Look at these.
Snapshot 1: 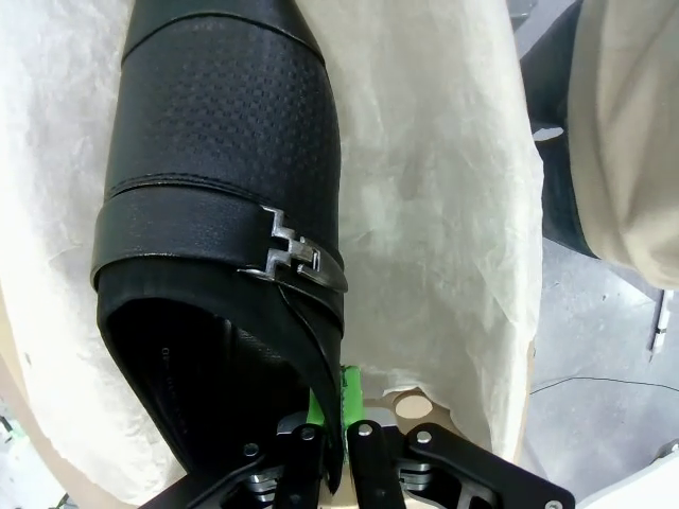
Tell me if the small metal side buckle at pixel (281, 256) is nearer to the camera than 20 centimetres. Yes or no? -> Yes
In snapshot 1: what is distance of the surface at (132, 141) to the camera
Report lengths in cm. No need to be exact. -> 10 centimetres
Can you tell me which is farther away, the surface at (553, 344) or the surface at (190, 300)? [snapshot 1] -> The surface at (553, 344)
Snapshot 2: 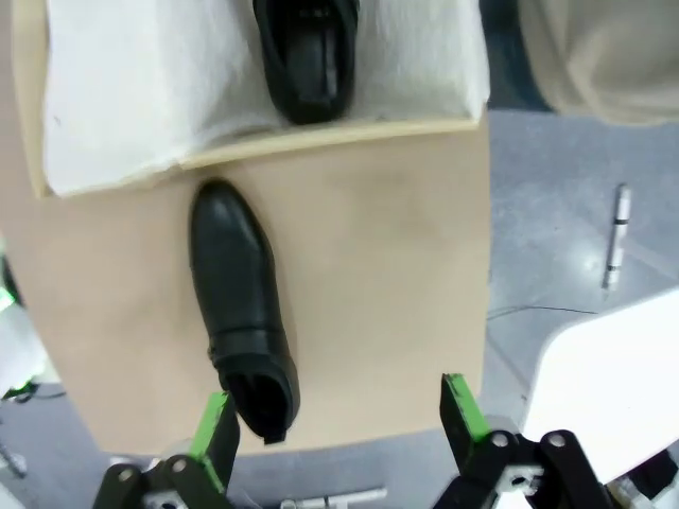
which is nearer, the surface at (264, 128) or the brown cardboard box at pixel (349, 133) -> The brown cardboard box at pixel (349, 133)
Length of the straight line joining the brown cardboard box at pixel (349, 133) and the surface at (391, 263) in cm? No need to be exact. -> 19 centimetres
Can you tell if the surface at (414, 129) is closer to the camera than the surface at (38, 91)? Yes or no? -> Yes
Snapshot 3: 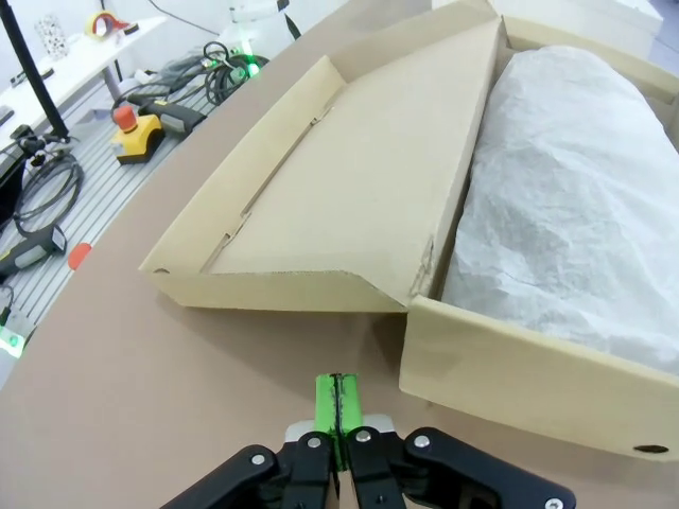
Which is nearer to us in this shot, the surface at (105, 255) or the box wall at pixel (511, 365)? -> The box wall at pixel (511, 365)
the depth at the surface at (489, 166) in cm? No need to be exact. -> 25 centimetres
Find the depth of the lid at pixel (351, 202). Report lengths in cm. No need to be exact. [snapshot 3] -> 22 centimetres
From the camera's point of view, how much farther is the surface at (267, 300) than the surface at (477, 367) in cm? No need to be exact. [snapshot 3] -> 4 centimetres
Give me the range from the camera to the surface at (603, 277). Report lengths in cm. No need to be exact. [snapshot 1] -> 119 centimetres
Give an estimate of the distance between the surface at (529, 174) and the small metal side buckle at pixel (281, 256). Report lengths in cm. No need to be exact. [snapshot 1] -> 10 centimetres
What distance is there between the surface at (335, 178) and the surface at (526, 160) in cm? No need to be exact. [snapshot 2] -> 118 centimetres
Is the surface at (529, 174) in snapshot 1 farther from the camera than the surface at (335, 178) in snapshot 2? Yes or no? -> No
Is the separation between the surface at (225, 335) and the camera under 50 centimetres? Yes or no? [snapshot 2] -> Yes
